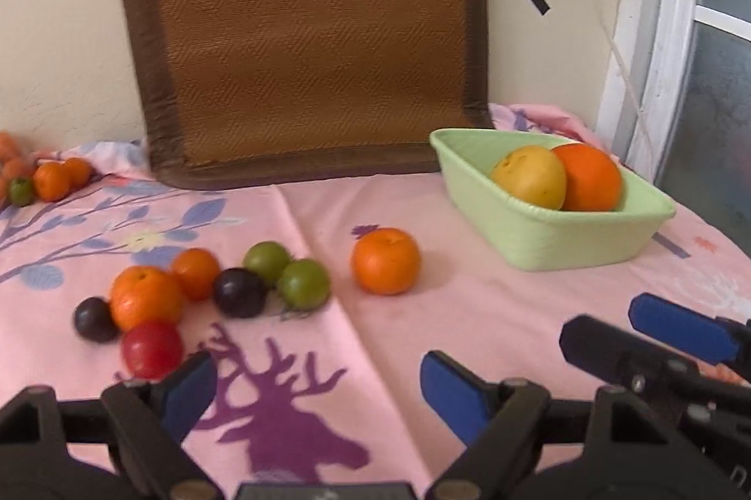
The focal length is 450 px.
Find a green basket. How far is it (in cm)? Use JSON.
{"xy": [554, 242], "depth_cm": 25.6}
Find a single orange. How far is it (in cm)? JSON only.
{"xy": [385, 260], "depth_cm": 24.5}
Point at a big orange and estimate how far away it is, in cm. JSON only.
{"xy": [588, 176], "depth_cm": 30.7}
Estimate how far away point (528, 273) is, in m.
0.28
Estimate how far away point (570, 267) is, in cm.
28.2
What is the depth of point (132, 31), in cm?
36.8
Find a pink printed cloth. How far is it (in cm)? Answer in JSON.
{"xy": [434, 323], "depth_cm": 23.8}
